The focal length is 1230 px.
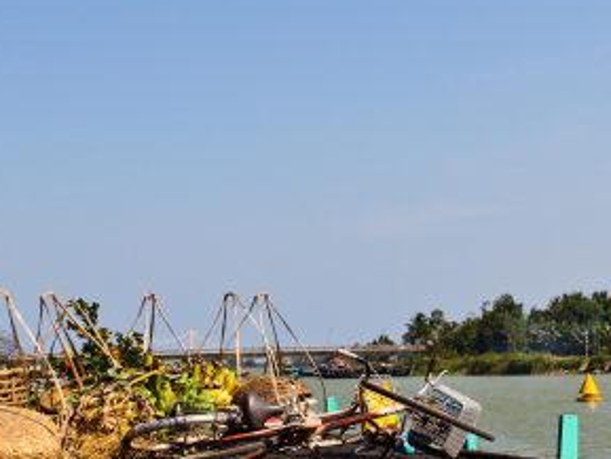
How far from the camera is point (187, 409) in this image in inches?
271

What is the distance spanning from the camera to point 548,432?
33.8 meters

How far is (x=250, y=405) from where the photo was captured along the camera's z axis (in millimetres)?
6225

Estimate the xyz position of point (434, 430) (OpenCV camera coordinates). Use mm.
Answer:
(670, 1045, 6347)

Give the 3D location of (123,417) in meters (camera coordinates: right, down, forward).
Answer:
(-0.93, 0.96, 6.22)

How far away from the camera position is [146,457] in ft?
20.3

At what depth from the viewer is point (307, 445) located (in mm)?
6303

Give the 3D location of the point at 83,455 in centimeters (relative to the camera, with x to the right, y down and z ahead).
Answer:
(-109, 111, 597)

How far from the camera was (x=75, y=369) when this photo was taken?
23.0 ft

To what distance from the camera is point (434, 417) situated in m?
6.31

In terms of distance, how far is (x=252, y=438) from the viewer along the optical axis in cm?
599

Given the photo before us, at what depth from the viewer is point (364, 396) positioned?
6671mm
